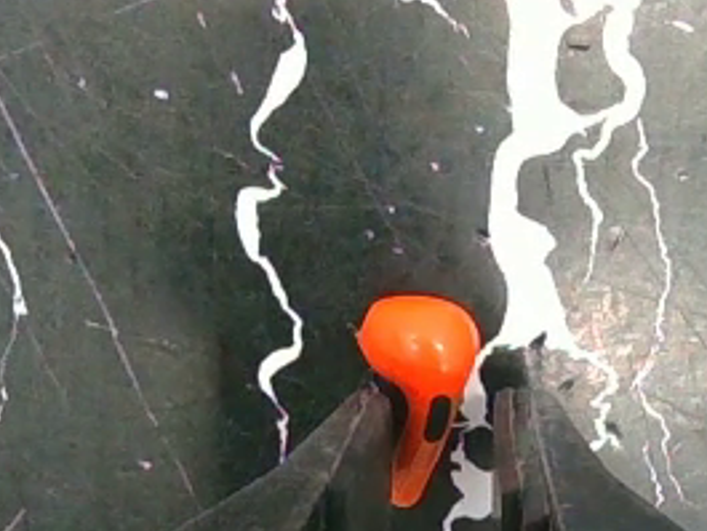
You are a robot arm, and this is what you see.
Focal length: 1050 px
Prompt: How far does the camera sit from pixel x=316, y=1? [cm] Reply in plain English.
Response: The camera is 14.3cm from pixel x=316, y=1.

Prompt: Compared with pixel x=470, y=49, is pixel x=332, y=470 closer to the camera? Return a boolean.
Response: true

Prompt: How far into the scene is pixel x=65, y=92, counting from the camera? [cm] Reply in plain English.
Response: Estimated at 14.6cm.

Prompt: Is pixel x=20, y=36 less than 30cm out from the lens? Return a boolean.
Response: true

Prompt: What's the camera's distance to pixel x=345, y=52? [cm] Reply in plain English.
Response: Estimated at 14.4cm.

